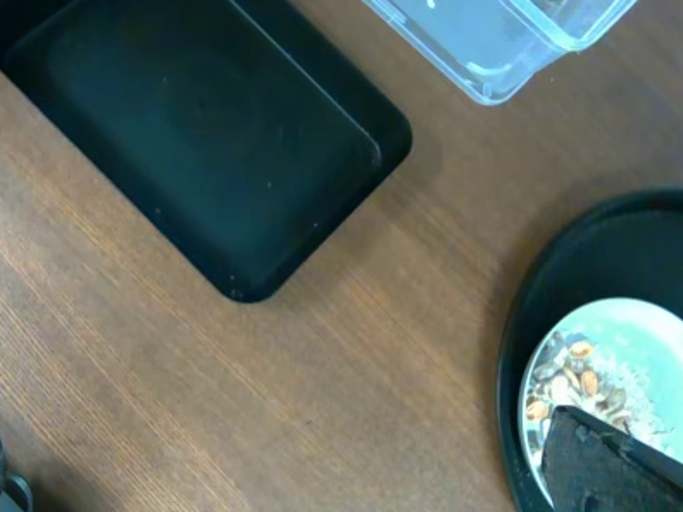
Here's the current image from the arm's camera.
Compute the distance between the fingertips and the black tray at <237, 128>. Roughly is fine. 348 mm in a straight line.
